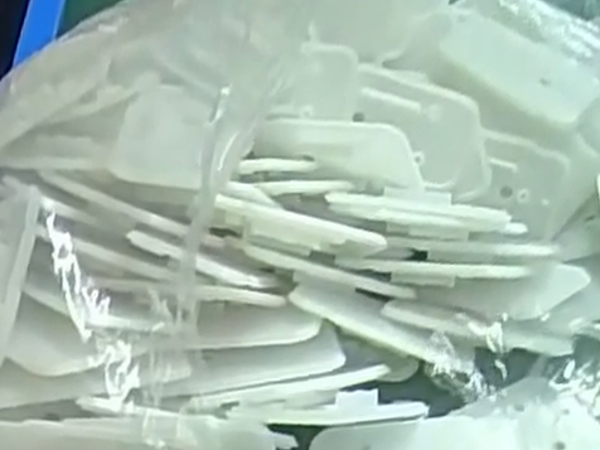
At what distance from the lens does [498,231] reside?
0.359m

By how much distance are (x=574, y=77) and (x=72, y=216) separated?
20.5 centimetres

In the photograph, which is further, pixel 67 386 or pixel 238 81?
pixel 238 81

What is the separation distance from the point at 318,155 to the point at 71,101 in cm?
9.1

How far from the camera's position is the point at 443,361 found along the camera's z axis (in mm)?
330

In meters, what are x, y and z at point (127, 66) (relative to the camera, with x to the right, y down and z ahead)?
(-0.065, -0.060, 0.393)

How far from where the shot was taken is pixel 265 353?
13.02 inches

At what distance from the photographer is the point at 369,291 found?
1.179 ft

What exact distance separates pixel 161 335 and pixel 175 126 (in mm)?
80

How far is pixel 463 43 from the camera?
0.406 meters

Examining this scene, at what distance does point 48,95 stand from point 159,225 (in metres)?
0.072

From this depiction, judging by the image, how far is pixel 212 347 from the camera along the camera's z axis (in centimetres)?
33.3

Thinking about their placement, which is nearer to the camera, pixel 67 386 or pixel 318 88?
pixel 67 386

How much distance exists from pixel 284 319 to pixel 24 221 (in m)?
0.091

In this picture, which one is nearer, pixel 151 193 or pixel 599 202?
pixel 151 193

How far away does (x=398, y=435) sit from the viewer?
31.6 cm

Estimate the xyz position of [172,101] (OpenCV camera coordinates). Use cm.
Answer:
(-4.7, -4.5, 37.9)

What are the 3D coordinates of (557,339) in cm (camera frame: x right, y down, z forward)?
(8.8, 3.9, 33.9)

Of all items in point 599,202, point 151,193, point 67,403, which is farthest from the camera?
point 599,202

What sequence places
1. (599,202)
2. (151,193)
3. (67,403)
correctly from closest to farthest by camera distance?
1. (67,403)
2. (151,193)
3. (599,202)

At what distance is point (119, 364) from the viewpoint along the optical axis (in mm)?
303

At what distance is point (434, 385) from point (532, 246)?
0.070 m

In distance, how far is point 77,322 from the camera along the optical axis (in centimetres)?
31.1
